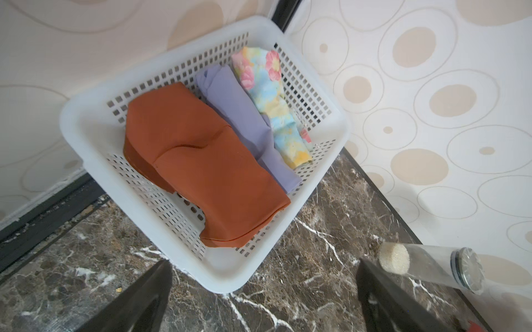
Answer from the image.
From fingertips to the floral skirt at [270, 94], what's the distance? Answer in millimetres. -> About 289mm
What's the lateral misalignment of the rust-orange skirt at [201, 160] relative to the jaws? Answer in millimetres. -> 76mm to the left
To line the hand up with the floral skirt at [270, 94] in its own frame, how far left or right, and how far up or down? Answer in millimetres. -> 13mm to the right, then 44mm up
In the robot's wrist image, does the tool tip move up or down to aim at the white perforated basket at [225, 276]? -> Down
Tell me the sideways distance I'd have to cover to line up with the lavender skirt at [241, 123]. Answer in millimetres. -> 35mm to the left
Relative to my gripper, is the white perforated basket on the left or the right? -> Left
